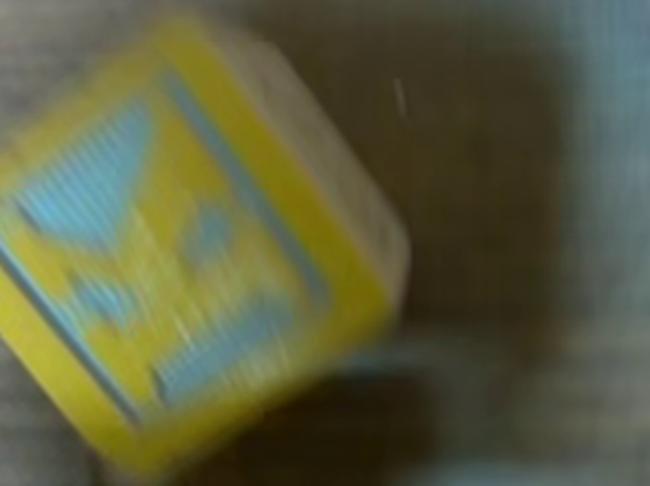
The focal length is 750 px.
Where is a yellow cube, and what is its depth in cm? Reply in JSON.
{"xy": [172, 239], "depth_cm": 6.2}
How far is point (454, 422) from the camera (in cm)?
9.7
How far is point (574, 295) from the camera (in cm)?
9.3
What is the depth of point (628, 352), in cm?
9.4
